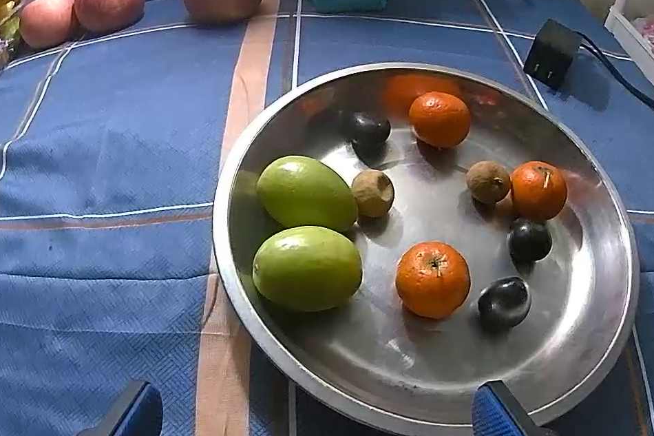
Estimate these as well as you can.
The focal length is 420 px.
If claim one is that the big metal bowl located at (402,373) is narrower than the orange located at (432,273) and claim two is that the big metal bowl located at (402,373) is wider than the orange located at (432,273), which is accurate, claim one or claim two?
A) claim one B) claim two
B
Claim one says the orange located at (432,273) is the smaller object; claim two says the big metal bowl located at (402,373) is the smaller object. Which is right, claim one or claim two?
A) claim one B) claim two
A
